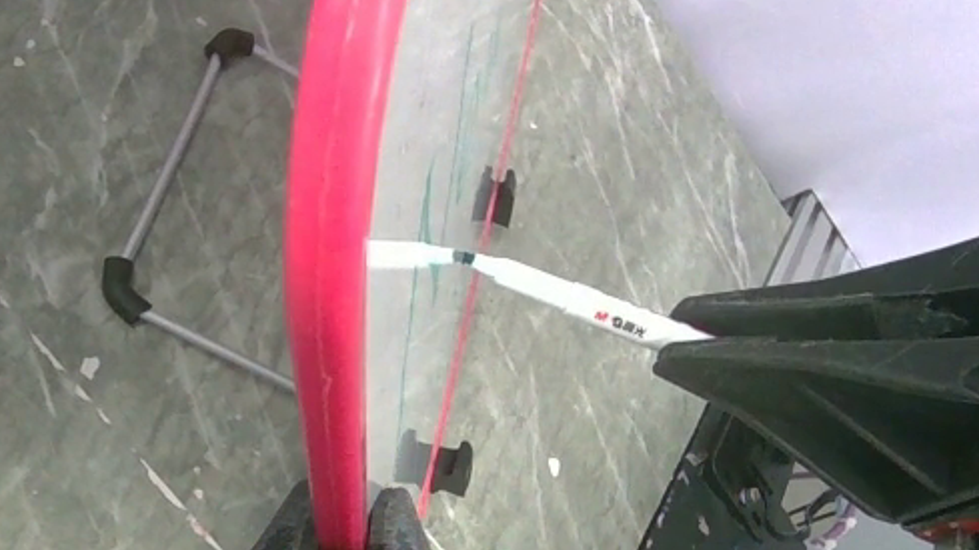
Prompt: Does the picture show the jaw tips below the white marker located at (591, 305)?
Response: yes

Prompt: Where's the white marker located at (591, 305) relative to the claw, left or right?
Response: right

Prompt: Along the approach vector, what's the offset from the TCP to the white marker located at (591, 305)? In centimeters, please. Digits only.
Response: 9.5

